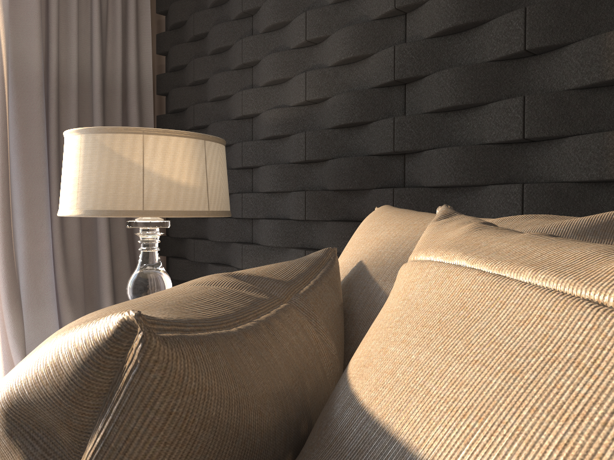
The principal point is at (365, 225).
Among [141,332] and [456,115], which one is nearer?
[141,332]

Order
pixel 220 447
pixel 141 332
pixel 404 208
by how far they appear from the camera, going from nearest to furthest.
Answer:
pixel 141 332 → pixel 220 447 → pixel 404 208

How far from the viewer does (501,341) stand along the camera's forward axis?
258mm

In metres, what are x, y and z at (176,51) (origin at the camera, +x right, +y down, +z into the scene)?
(-0.87, -0.80, 2.44)

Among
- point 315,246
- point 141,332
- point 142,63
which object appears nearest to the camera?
point 141,332

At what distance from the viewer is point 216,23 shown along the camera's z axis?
2.24 meters

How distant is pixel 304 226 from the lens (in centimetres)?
183

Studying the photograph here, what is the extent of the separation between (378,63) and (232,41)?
2.84ft

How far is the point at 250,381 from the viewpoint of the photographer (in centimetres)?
29

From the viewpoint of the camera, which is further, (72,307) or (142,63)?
(142,63)

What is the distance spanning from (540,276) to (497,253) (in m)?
0.06

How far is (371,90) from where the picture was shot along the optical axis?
1.56 metres

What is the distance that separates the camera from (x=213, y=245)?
2.27 meters

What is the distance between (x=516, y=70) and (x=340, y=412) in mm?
1118

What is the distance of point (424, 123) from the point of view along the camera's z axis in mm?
1423

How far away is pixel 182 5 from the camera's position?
2.41 m

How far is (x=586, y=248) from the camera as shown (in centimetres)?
32

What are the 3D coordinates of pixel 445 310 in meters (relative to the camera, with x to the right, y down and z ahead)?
(0.05, 0.05, 0.31)

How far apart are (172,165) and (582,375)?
4.28 ft

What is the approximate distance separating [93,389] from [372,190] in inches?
53.7

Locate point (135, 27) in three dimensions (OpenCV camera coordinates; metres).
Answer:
(-1.13, -0.98, 2.61)

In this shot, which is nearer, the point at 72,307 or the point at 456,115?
the point at 456,115

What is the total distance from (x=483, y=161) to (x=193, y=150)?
29.8 inches
